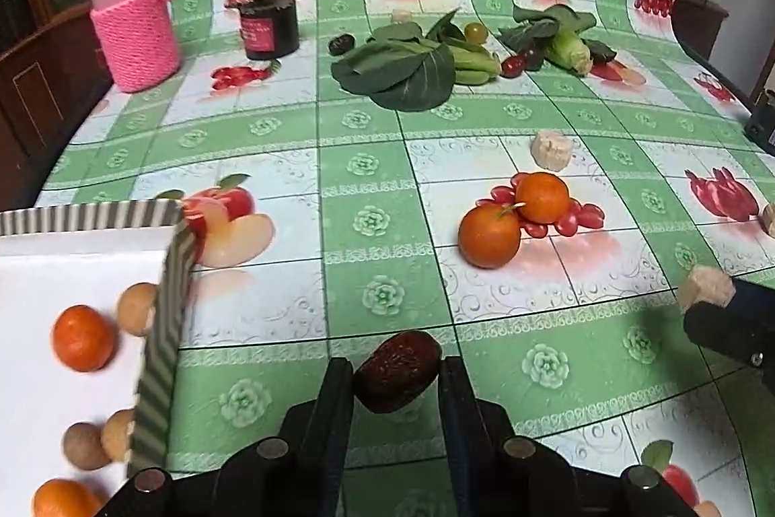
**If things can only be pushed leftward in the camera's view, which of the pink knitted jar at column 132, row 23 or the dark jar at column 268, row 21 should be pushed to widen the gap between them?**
The pink knitted jar

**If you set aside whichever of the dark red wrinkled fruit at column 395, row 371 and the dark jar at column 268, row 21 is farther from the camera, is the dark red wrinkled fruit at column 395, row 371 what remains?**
Yes

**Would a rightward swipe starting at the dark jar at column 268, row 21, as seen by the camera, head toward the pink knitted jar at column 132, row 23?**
No

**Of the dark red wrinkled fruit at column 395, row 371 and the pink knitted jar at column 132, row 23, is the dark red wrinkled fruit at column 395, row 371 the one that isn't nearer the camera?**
No

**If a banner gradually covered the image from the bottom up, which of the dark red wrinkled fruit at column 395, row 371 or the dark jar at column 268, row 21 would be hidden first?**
The dark red wrinkled fruit

